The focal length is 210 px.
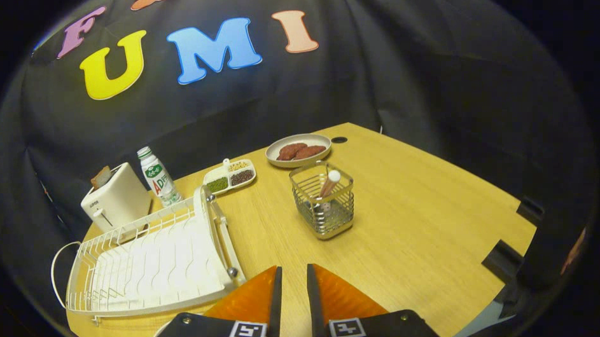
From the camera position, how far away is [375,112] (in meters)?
0.98

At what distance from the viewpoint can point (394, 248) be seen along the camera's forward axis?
0.795ft

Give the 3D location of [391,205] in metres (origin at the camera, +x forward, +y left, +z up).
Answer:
(0.326, -0.156, -0.068)

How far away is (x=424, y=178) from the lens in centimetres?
37.0

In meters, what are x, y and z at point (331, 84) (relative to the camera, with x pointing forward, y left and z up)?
(0.861, -0.143, 0.436)

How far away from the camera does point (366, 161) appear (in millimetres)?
490

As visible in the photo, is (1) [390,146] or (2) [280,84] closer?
(1) [390,146]

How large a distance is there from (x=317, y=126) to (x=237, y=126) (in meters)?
0.34

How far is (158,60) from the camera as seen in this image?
53.6cm

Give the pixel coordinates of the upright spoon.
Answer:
[329, 184]

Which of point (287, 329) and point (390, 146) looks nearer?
point (287, 329)

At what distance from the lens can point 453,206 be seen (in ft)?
0.91

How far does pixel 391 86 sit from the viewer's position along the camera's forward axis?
2.687 feet

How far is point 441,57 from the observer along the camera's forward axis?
0.55 metres

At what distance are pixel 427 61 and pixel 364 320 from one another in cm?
94.5

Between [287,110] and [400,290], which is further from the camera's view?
[287,110]

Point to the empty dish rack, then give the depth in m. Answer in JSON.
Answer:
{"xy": [151, 264], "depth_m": 0.279}

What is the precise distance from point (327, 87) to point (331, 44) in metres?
0.26

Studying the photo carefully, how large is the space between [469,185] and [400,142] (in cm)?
27.4
